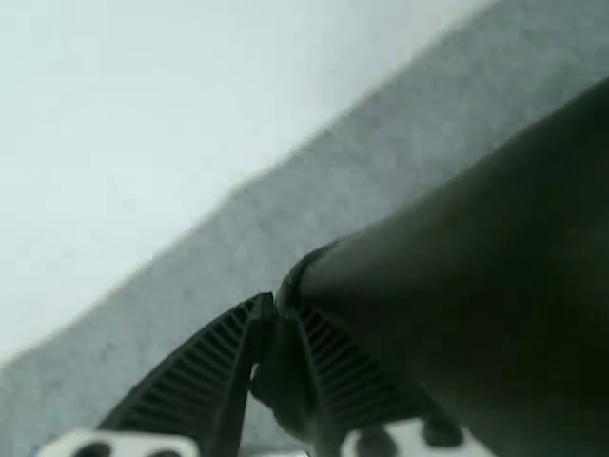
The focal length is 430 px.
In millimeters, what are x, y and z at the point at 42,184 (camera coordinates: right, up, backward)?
(-192, 30, -329)

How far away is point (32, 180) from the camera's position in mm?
327

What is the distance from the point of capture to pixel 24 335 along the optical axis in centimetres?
40.2

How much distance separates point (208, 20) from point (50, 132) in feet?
0.456

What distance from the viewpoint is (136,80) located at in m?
0.299

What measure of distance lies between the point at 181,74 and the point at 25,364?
296 mm

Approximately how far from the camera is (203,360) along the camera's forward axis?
0.329 ft

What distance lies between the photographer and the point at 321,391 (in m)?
0.091

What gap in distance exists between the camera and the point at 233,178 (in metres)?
0.355

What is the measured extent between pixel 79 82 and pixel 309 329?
0.880ft

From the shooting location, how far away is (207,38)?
0.289 m

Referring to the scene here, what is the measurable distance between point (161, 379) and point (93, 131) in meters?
0.268

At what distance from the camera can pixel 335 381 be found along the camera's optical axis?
0.094 m

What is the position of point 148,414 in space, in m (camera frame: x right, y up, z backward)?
(-0.028, -0.037, -0.084)

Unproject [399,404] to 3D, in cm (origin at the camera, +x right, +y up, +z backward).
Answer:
(2.0, -3.5, -8.6)

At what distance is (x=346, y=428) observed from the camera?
8.1 centimetres
